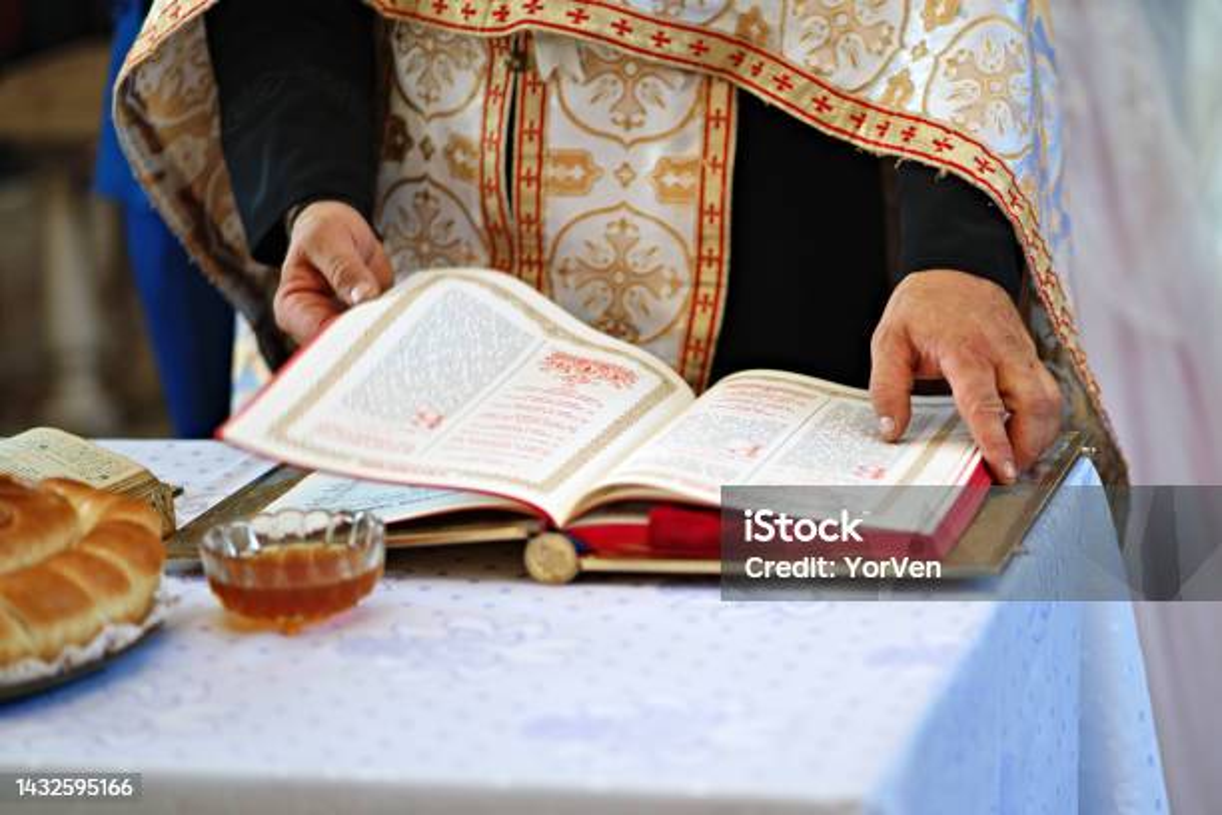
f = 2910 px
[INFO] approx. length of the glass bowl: 0.10 metres.
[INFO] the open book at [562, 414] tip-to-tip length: 0.47 metres.
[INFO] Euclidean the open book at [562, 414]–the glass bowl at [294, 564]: 0.28 metres.
